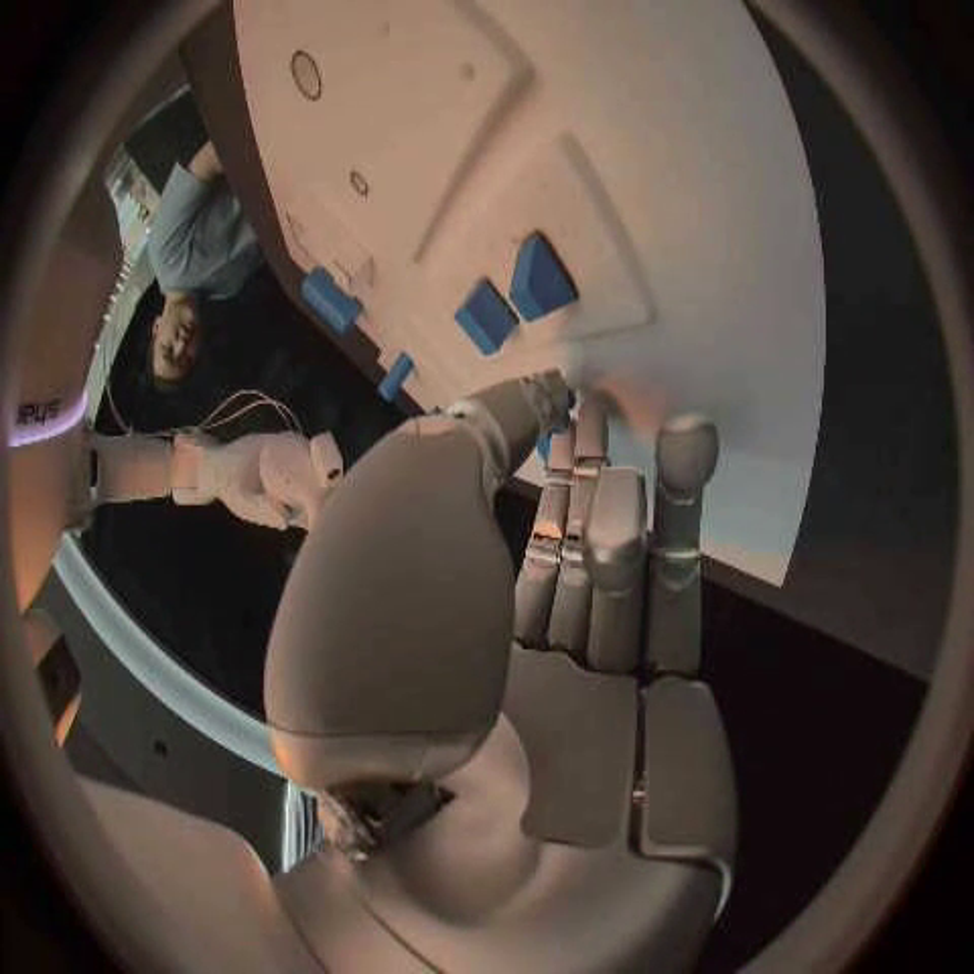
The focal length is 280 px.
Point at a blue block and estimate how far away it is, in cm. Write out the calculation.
Position in the image: (542, 285)
Edges: (520, 253), (553, 309)
Apparent size = √((553 − 520)² + (309 − 253)²) = 65 px
True size ≈ 1.8 cm
Distance from the camera = focal length × true size / apparent size = 280 × 1.8 / 65 = 7.8 cm
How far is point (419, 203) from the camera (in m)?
0.085
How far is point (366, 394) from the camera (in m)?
0.653
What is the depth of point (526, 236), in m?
0.074
